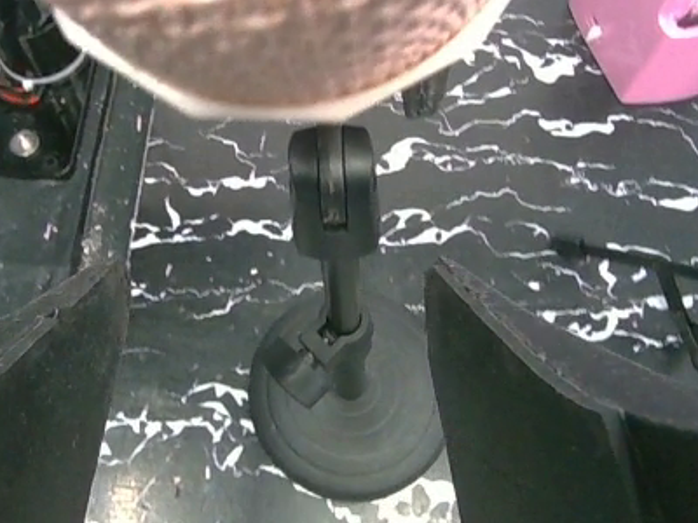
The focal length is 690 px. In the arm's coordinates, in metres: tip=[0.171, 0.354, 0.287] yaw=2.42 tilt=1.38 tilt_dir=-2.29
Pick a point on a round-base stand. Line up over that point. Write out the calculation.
Round-base stand: pixel (362, 448)
Going straight down, the gripper lands at: (278, 455)
Gap right in the image ~ 0.047 m
Gap up in the image ~ 0.004 m
Image right, in the arm's axes = (cos(yaw), sin(yaw)) = (cos(2.42), sin(2.42)) = (-0.751, 0.661)
Image up, in the arm's axes = (-sin(yaw), cos(yaw)) = (-0.661, -0.751)
Move = gap right * image right + gap up * image up = 0.047 * (-0.751, 0.661) + 0.004 * (-0.661, -0.751) = (-0.038, 0.028) m
New position = tip + move = (0.171, 0.354) + (-0.038, 0.028) = (0.133, 0.382) m
Distance to move = sqrt((-0.038)**2 + 0.028**2) = 0.047 m
Lined up to begin with (within 0.02 m)? 0.047 >= 0.02, so no
